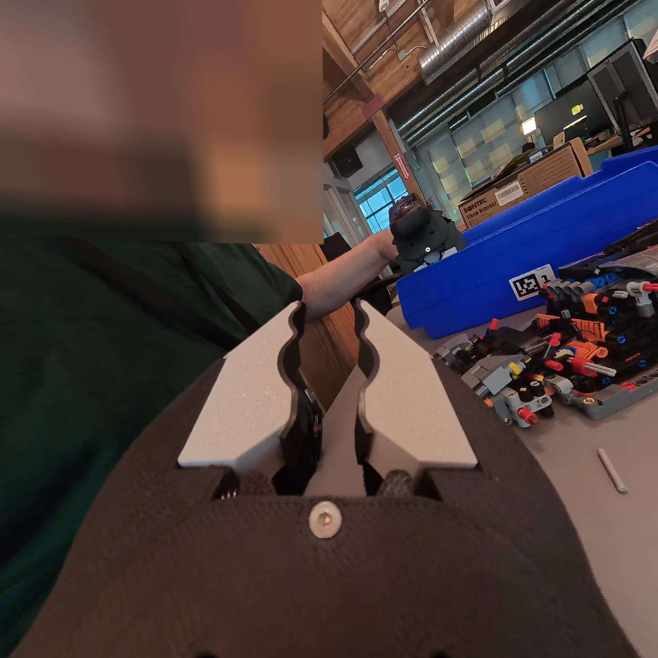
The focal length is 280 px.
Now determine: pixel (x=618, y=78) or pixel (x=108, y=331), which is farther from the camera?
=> Pixel (x=618, y=78)
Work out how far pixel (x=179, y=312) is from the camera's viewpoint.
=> ~0.274m
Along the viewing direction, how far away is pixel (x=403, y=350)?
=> ~0.097m
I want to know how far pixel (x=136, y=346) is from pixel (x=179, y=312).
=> ~0.052m
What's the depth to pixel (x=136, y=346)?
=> ~0.235m
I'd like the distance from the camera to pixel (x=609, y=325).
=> ~0.196m
